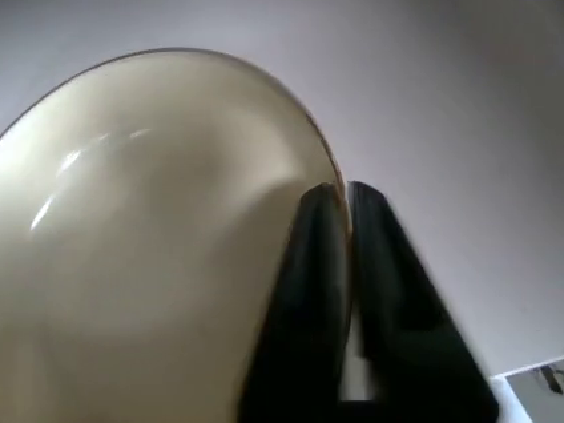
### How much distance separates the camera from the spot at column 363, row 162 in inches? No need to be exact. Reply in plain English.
The depth of the spot at column 363, row 162 is 6 inches.

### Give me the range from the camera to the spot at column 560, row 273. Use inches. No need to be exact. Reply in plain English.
From where the picture was taken, the spot at column 560, row 273 is about 5 inches away.

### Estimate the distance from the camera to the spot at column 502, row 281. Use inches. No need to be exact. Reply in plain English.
From the lens, the spot at column 502, row 281 is about 5 inches away.

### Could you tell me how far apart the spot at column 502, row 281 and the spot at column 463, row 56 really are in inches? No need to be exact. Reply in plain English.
The 3D distance between the spot at column 502, row 281 and the spot at column 463, row 56 comes to 3 inches.

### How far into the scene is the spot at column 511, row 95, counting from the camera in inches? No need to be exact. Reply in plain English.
From where the picture was taken, the spot at column 511, row 95 is about 6 inches away.

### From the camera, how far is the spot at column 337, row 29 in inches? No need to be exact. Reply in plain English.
By my estimate, the spot at column 337, row 29 is 6 inches from the camera.

